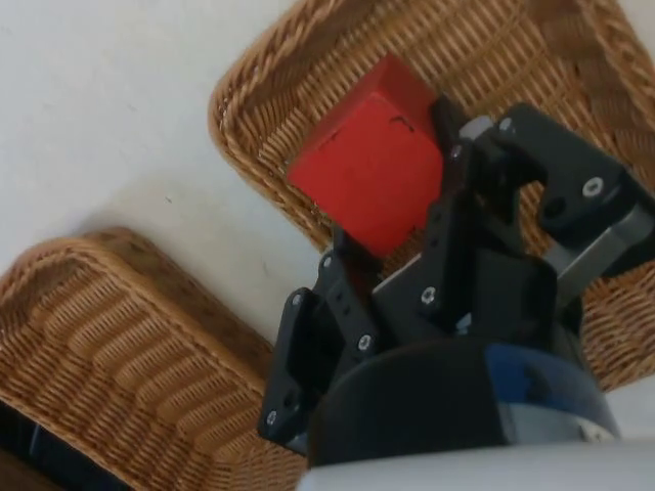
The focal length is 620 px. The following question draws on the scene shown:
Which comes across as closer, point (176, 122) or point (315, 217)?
point (315, 217)

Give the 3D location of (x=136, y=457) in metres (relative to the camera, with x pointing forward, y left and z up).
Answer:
(0.550, 0.169, -0.177)

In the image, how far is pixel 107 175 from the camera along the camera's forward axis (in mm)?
429

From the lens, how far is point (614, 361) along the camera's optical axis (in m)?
0.39

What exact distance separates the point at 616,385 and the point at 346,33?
26.7cm

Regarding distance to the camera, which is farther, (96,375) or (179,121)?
(96,375)

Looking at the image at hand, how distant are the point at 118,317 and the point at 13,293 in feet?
0.29

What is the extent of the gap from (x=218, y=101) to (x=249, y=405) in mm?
307

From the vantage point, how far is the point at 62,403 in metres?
0.52

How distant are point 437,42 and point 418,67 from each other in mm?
16

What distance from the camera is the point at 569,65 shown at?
12.66 inches

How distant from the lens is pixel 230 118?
1.033ft

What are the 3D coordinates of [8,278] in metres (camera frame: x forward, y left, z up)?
(0.415, 0.212, -0.015)

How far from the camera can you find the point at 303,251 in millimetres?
441

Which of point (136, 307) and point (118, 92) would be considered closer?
point (118, 92)

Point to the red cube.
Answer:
[370, 167]

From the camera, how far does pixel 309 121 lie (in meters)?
0.36

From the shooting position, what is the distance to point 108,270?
1.308ft
